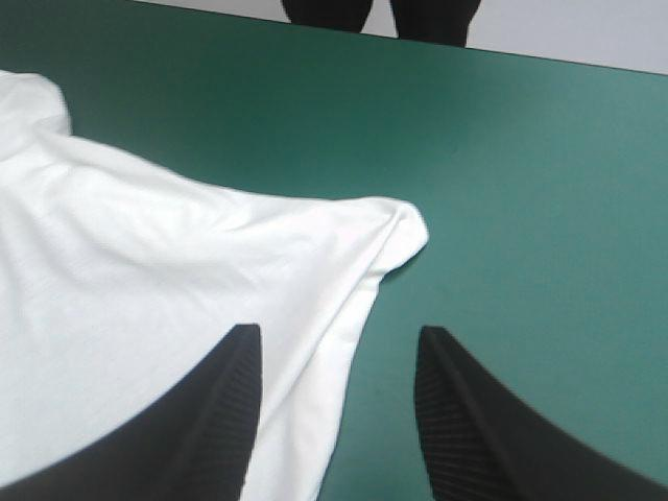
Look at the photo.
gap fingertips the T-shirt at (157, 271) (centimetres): 37.9
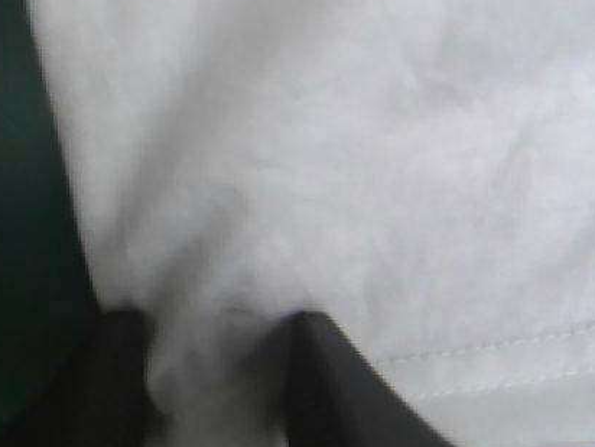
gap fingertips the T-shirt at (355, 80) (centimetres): 5.3
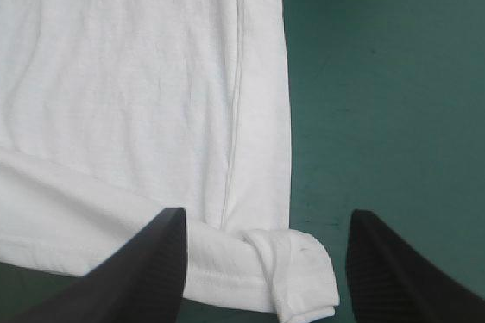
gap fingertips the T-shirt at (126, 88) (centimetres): 25.3
